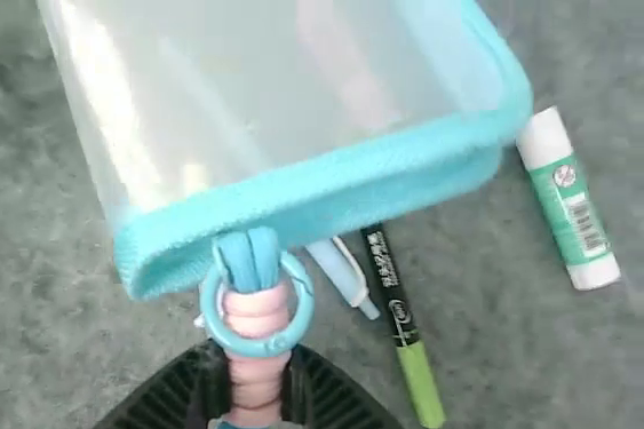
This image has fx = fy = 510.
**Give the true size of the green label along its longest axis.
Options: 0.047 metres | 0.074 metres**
0.047 metres

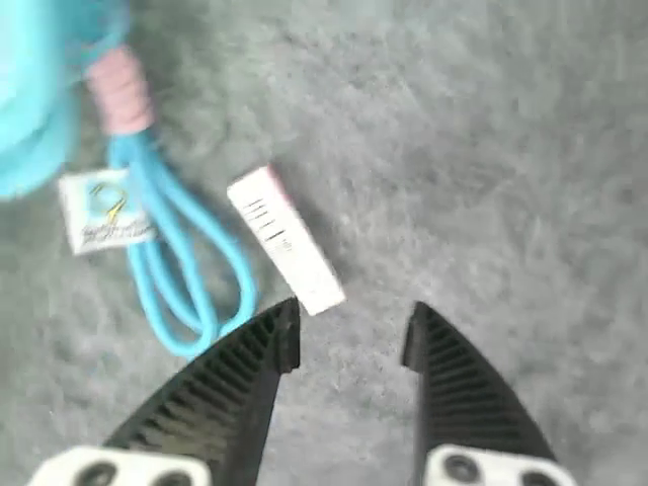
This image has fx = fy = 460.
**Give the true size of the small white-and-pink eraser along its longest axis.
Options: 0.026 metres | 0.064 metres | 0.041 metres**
0.064 metres

